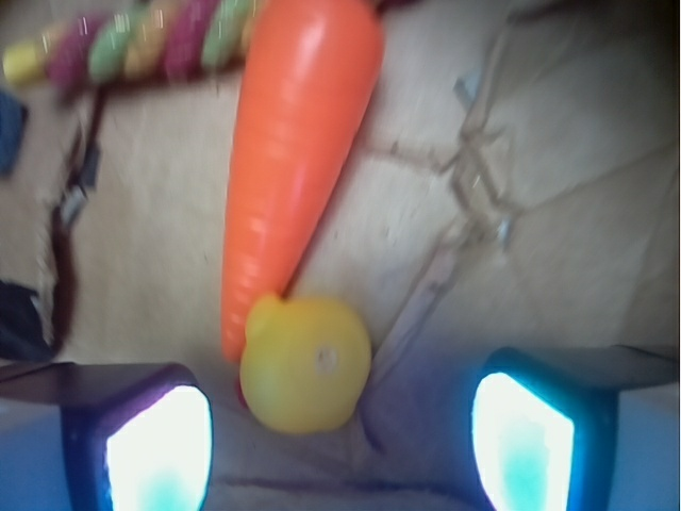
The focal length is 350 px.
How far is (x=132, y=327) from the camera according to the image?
10.2cm

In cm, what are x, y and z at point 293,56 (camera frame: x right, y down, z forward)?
(-0.6, -4.0, 6.7)

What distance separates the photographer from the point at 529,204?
0.278 feet

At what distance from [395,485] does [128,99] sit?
0.133 m

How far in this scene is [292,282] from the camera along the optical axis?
0.095 m

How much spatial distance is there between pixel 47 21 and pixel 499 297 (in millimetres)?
160

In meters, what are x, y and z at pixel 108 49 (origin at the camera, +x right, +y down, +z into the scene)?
(-0.054, -0.053, 0.083)

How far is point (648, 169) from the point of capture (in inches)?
3.08

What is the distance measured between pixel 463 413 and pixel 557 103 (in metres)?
0.082

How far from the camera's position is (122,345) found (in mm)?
103

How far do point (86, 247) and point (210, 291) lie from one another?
4.2 centimetres

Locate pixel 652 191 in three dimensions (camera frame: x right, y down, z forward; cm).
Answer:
(8.1, -1.7, 7.8)

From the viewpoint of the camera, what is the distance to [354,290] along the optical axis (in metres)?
0.093

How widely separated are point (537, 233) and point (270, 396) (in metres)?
0.074

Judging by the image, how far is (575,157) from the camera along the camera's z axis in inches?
3.23

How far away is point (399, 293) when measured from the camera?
0.092 meters

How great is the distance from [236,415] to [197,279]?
0.041 m

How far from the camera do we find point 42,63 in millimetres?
80
